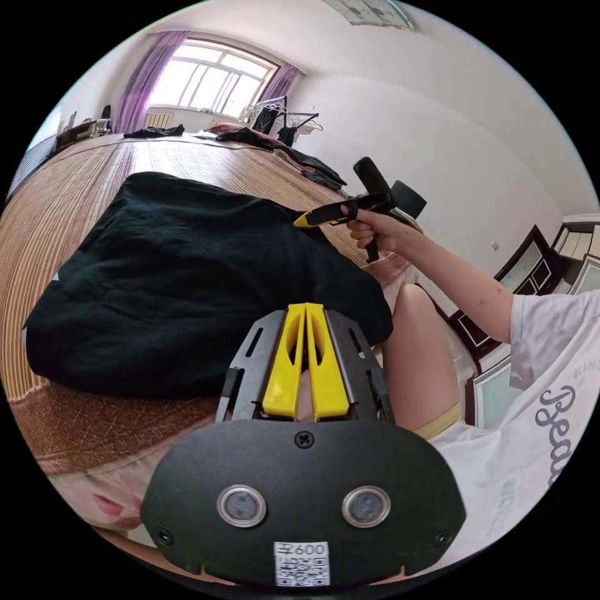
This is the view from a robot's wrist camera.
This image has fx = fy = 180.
> What distance is the spot at (262, 204) from the camera at? A rough figure will do.
Approximately 279 millimetres.
> how far away is the spot at (277, 265) from the camera in this shot
A rough figure will do.
I'd say 223 millimetres.
> Of the spot at (425, 338) and the spot at (355, 380), which one is farther from the camera?
The spot at (425, 338) is deeper.
